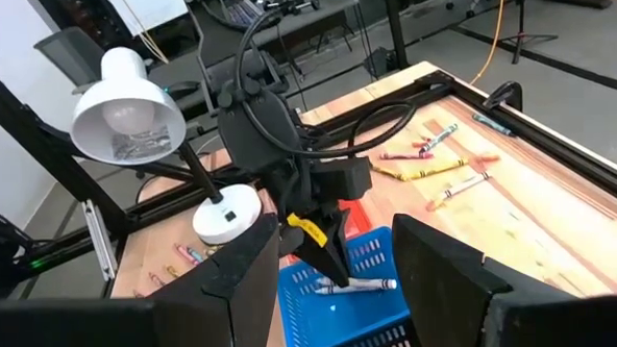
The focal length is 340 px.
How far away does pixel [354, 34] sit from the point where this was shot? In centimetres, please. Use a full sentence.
Pixel [354, 34] appears at a camera distance of 347 cm.
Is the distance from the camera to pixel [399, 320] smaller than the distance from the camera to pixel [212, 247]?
yep
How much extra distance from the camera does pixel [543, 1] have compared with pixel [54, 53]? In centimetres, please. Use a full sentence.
From the camera, pixel [543, 1] is more distant than pixel [54, 53] by 42 cm.
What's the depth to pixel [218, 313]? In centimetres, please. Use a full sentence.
Pixel [218, 313] has a depth from the camera of 5 cm.
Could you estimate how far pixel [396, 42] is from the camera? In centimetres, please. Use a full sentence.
The range from the camera to pixel [396, 42] is 262 cm.
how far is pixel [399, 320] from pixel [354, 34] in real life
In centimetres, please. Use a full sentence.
The real-world distance between pixel [354, 34] and pixel [399, 320] is approximately 354 cm.
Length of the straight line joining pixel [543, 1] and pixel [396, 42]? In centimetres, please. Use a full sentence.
The real-world distance between pixel [543, 1] and pixel [396, 42] is approximately 133 cm.
